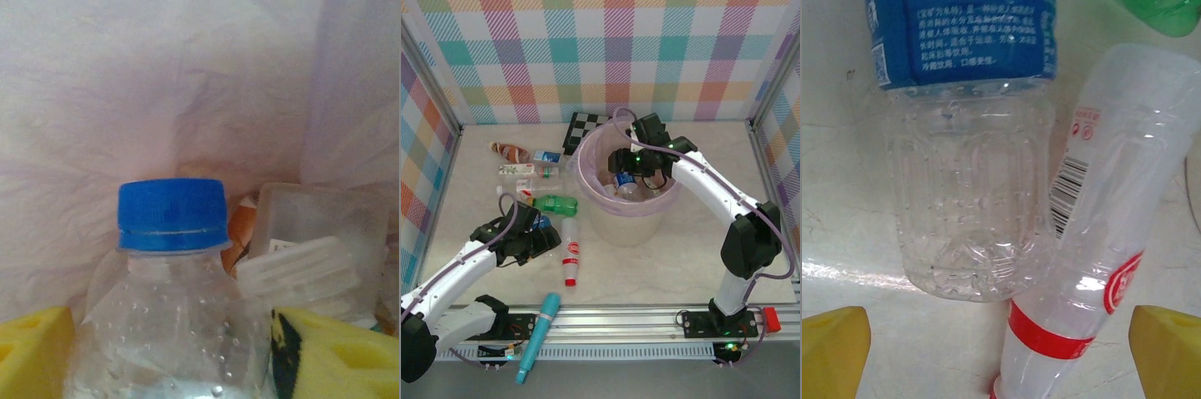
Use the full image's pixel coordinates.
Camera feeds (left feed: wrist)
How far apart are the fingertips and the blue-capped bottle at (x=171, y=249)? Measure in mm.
The Euclidean distance from the gripper fingertips to the blue-capped bottle at (x=171, y=249) is 23 mm.
